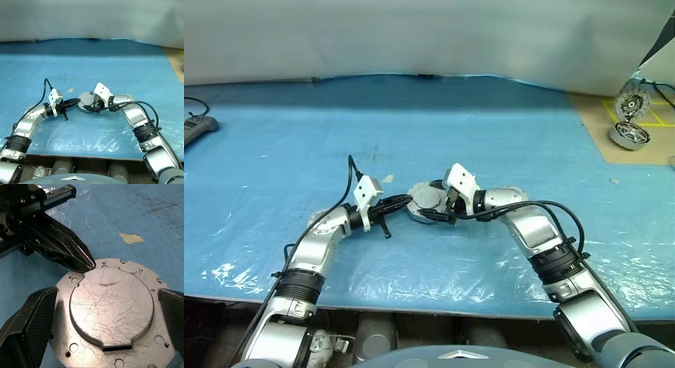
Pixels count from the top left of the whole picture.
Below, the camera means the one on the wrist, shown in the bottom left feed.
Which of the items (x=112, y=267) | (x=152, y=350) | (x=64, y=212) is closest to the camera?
(x=152, y=350)

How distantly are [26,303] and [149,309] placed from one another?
0.069m

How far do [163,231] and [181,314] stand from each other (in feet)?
0.557

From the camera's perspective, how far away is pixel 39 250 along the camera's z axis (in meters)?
0.129

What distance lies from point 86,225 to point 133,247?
0.084 m

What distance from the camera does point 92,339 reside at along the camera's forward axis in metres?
0.082

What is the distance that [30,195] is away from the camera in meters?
0.121

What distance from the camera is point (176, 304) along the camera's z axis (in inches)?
3.22

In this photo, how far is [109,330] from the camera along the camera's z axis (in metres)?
0.083

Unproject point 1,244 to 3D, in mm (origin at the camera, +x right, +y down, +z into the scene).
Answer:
(-78, -27, 129)

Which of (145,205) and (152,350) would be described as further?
(145,205)

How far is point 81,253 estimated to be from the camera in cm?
12.0

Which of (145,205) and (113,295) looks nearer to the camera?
(113,295)

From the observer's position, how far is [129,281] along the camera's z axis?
0.104m

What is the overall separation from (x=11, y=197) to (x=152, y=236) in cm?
17.2

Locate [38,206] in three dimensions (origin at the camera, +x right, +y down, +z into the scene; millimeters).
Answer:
(-46, -59, 129)

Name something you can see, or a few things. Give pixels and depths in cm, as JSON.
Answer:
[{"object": "housing", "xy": [111, 312], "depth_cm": 9.0}]

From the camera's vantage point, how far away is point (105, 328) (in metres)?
0.084
